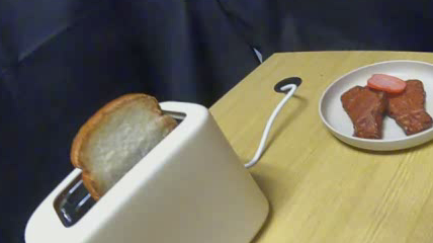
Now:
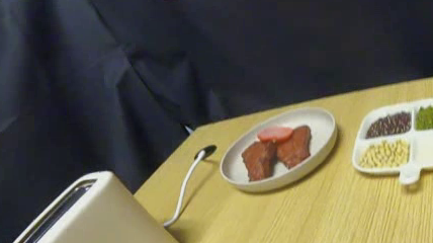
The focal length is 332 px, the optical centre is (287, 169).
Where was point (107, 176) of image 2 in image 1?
[201, 114]
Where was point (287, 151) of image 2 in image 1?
[402, 108]
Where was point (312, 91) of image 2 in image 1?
[413, 41]
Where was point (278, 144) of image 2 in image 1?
[390, 96]
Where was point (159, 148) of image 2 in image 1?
[222, 65]
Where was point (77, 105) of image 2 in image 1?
[137, 18]
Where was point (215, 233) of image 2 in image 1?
[311, 191]
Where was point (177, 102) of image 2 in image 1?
[250, 23]
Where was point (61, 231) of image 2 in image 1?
[134, 186]
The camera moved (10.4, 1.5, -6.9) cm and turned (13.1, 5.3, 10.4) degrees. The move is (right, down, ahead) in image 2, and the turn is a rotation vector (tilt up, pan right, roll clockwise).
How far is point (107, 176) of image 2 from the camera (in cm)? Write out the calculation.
In image 1: (201, 114)
Lens distortion: too large to triangulate
Estimated depth ≈ 34.2 cm
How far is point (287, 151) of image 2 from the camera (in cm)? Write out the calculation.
In image 1: (402, 108)
Lens distortion: too large to triangulate
Estimated depth ≈ 50.9 cm
